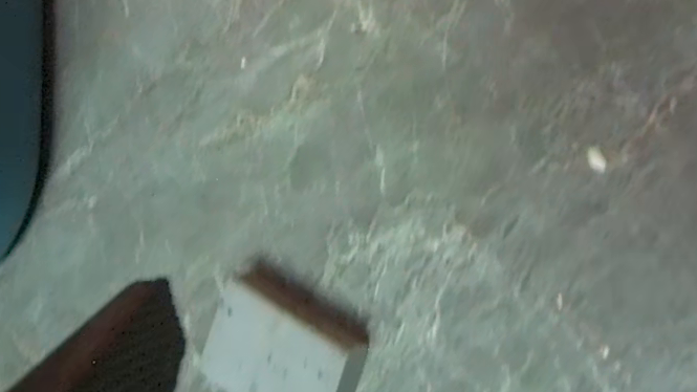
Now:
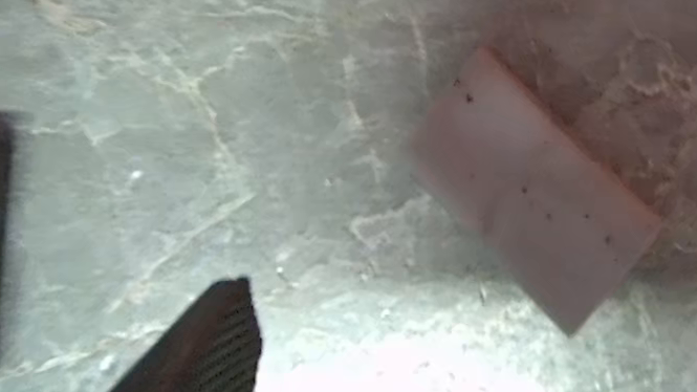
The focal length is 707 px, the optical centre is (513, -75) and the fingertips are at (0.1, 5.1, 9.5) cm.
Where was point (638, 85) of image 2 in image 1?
[341, 257]
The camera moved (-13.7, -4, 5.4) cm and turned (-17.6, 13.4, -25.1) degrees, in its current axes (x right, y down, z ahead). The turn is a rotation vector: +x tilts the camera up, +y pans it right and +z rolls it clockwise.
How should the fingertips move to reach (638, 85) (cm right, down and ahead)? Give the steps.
Same point in image 1: (341, 257)
Lens distortion: small
Without the rotation = (341, 257) rotated by (17.6, -13.4, 25.1) degrees = (90, -95)
Parallax in x = 90 − 638 = -548 px
Pixels from centre = 90 − 513 = -423 px
Depth = (focal length × move right − pixels from centre × move ahead) ÷ parallax = (707 × (-13.7) − (-423) × 5.4) ÷ (-548) = (-9685.9 − (-2284.2)) ÷ (-548) = -7401.7 ÷ (-548) = 13.5 cm
Right of the camera ≈ 2.4 cm
Down from the camera ≈ 2.9 cm
From the fingertips = (right, down, depth) − fingertips = (2.4, 2.9, 13.5) − (0.1, 5.1, 9.5) = (2.3, -2.2, 4.0) cm
Would the fingertips close on that exact spot? no
